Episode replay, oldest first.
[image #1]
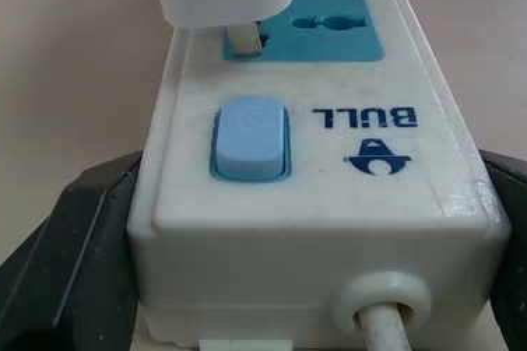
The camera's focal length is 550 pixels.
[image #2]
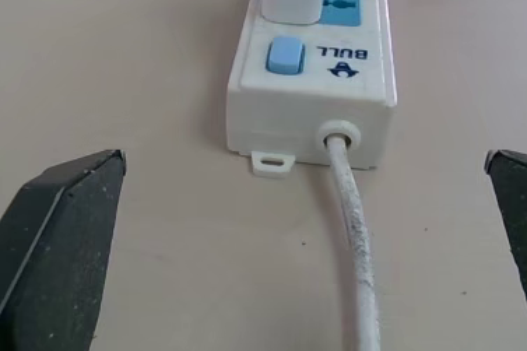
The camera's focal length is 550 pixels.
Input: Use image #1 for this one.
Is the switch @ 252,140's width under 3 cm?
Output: yes
